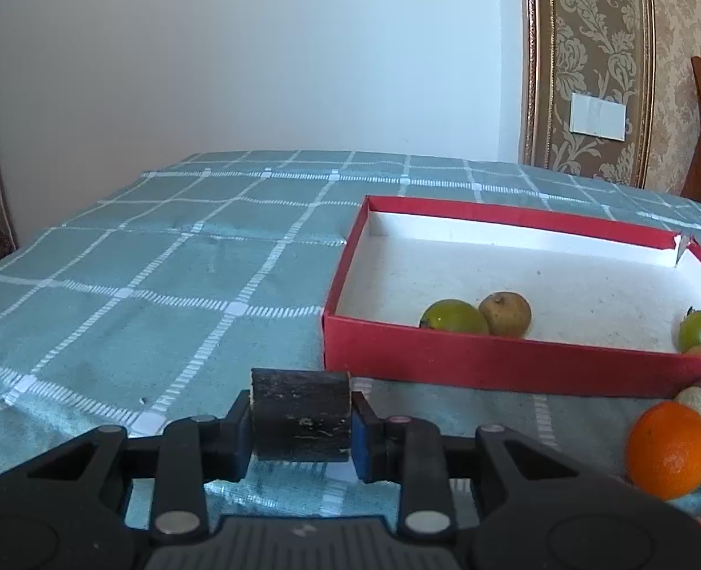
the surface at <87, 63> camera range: 70.0 cm
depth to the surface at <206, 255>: 32.6 cm
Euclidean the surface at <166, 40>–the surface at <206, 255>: 67.1 cm
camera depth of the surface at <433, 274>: 30.0 cm
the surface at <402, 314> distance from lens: 25.6 cm
